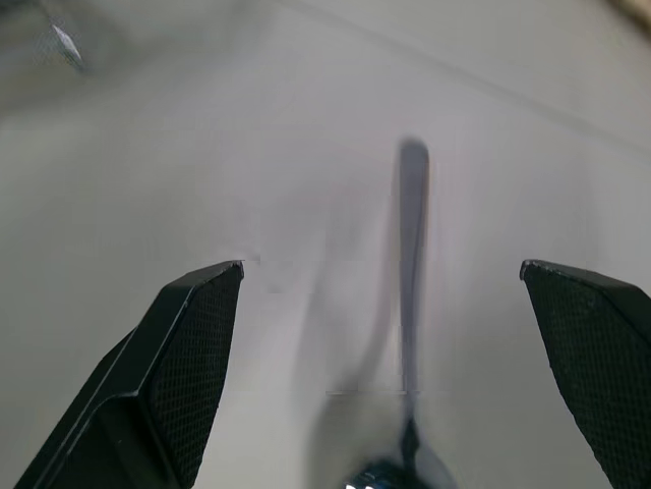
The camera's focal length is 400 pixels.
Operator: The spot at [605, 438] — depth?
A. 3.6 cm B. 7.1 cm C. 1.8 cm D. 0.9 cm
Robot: B. 7.1 cm
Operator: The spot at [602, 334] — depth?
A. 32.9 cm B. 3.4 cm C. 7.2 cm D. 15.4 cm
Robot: C. 7.2 cm
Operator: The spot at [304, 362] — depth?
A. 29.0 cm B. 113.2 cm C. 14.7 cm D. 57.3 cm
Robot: C. 14.7 cm
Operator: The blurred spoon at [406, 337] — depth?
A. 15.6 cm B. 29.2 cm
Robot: A. 15.6 cm
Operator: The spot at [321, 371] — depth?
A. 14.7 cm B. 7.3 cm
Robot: A. 14.7 cm
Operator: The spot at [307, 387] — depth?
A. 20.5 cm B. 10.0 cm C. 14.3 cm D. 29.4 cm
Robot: C. 14.3 cm
